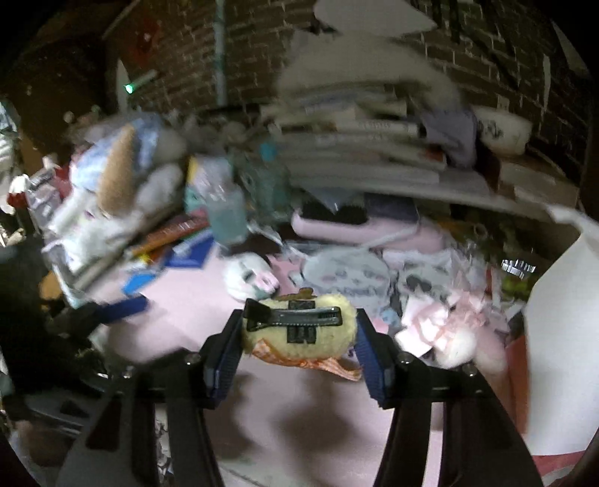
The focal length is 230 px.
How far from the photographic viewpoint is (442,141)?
0.815ft

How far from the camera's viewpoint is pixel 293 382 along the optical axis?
151mm

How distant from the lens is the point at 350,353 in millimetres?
168

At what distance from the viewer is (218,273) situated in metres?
0.245

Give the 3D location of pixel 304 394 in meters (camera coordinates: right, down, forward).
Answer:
(0.004, 0.102, 0.144)

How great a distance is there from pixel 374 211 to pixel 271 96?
0.536 m

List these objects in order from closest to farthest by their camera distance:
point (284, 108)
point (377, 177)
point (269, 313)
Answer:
point (269, 313) → point (377, 177) → point (284, 108)

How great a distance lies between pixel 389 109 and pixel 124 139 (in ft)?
1.254

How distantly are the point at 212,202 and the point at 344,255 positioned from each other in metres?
0.165

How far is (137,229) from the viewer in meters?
0.254

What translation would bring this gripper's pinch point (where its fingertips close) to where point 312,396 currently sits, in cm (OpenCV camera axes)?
(0.8, 6.6, 1.3)

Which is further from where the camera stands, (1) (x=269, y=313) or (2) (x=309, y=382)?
(2) (x=309, y=382)

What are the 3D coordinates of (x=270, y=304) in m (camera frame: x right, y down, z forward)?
(-0.015, 0.026, 0.115)

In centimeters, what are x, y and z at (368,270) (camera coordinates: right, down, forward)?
(7.6, 1.8, 24.3)

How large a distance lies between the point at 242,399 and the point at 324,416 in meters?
0.060

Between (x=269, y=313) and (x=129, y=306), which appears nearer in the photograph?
(x=269, y=313)

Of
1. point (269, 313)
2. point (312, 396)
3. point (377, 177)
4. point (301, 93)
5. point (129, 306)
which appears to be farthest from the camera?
point (301, 93)

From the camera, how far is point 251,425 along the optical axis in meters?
0.124

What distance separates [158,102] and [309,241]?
1.016 meters

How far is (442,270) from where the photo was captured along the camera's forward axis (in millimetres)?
234

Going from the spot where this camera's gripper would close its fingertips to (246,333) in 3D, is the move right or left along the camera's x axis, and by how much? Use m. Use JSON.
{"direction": "left", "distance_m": 0.026}

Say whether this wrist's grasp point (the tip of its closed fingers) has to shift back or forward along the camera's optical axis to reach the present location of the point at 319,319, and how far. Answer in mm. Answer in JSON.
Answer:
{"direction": "back", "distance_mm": 24}

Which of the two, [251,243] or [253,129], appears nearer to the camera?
[251,243]

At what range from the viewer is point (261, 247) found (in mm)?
280

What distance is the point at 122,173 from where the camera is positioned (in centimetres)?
19.6

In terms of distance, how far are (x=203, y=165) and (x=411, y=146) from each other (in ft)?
0.991

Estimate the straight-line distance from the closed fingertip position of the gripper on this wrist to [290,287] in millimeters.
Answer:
100
